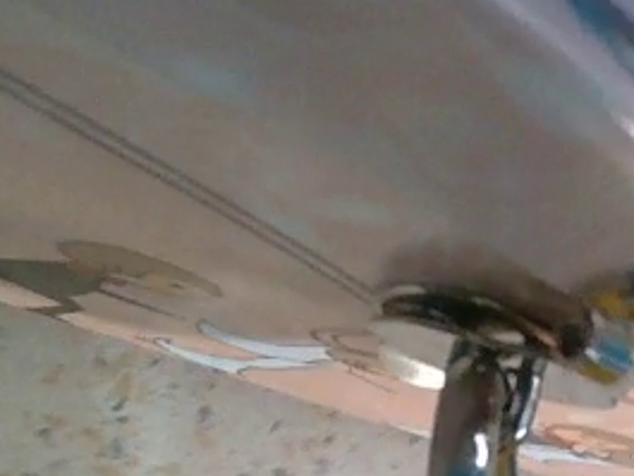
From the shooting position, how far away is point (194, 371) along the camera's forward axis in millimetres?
132

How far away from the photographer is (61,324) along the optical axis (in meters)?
0.123

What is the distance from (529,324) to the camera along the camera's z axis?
0.226 feet

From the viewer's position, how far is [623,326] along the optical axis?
2.56 inches

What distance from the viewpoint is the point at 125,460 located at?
12.6 cm

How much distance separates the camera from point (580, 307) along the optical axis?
0.209ft

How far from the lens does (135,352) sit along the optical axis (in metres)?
0.128

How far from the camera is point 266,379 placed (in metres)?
0.130
